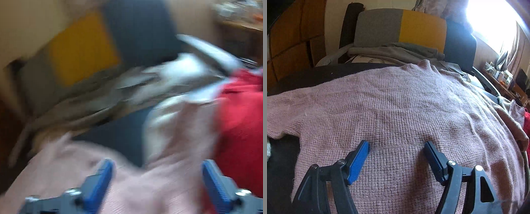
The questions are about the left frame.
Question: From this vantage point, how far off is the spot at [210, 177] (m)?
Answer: The spot at [210, 177] sits about 0.082 m away.

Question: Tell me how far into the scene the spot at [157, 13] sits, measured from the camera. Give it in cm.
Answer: 67.4 cm from the camera.

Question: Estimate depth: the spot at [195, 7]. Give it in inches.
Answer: It's 31.6 in away.

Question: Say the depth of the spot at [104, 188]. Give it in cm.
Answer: The depth is 8.8 cm.

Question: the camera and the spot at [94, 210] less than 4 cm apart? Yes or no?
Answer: No.

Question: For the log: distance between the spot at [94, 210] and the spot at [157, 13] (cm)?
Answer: My estimate is 81.9 cm.

